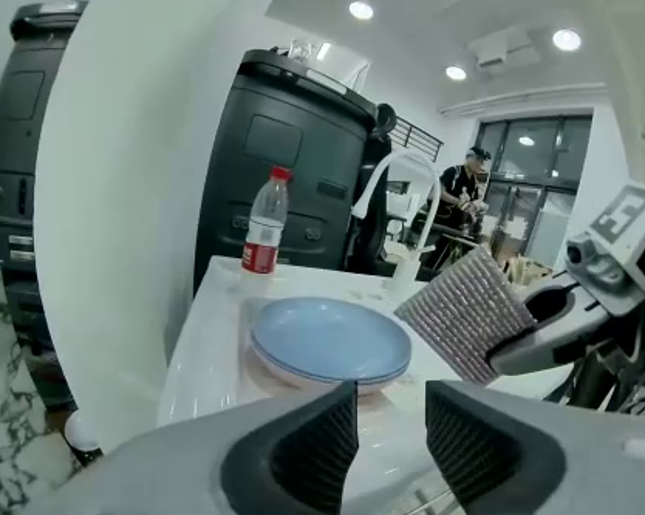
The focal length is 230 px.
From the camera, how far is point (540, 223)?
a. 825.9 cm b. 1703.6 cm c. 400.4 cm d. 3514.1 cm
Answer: c
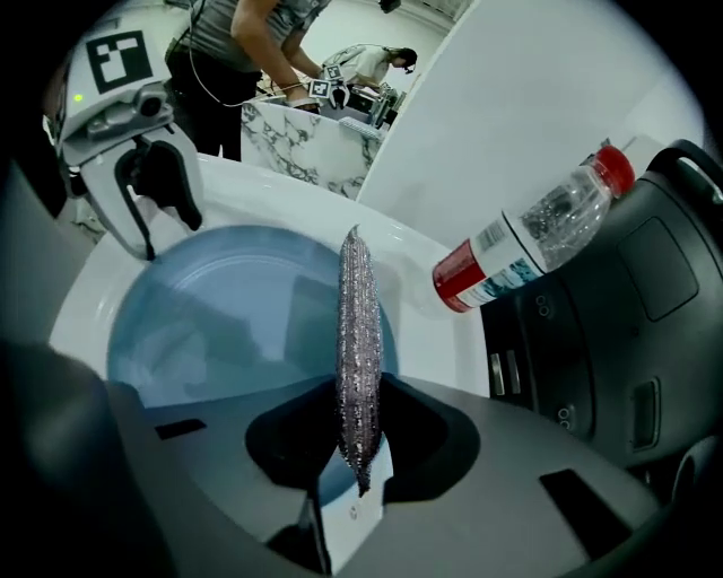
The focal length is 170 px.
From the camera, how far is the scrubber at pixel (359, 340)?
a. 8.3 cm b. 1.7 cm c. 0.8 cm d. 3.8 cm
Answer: a
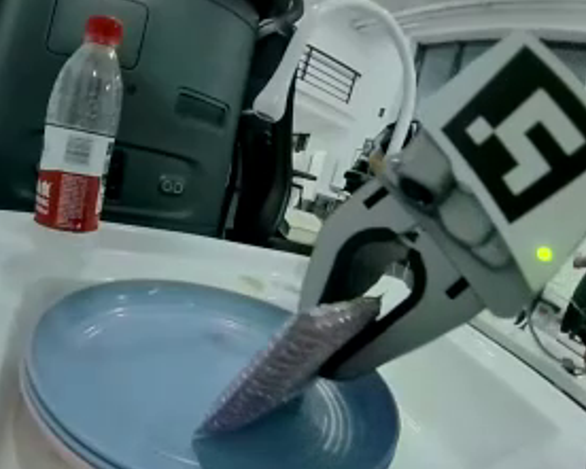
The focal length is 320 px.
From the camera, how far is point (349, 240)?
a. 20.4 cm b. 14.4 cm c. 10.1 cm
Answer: a
